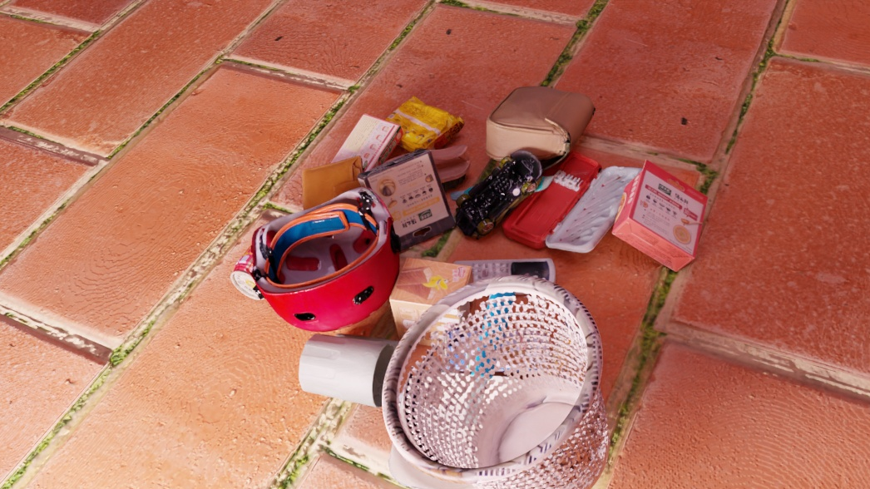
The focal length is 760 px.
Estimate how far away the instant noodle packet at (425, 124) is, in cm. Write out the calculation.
Opposite edges: (387, 120), (463, 120)
Physical size ≈ 13.0 cm
Size in the image = 463 − 387 = 76 px
Distance from the camera = focal length × physical size ÷ size in the image = 760 × 13.0 ÷ 76 = 130.0 cm
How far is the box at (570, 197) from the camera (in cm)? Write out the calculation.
Opposite edges: (503, 231), (639, 169)
Physical size ≈ 22.8 cm
Size in the image = √((639 − 503)² + (231 − 169)²) = 149 px
Distance from the camera = focal length × physical size ÷ size in the image = 760 × 22.8 ÷ 149 = 116.3 cm
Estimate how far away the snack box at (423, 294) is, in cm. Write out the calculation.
Opposite edges: (395, 326), (470, 267)
Physical size ≈ 13.0 cm
Size in the image = √((470 − 395)² + (326 − 267)²) = 95 px
Distance from the camera = focal length × physical size ÷ size in the image = 760 × 13.0 ÷ 95 = 104.0 cm
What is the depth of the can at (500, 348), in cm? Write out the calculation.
Opposite edges: (436, 347), (550, 354)
Physical size ≈ 14.8 cm
Size in the image = √((550 − 436)² + (354 − 347)²) = 114 px
Distance from the camera = focal length × physical size ÷ size in the image = 760 × 14.8 ÷ 114 = 98.7 cm
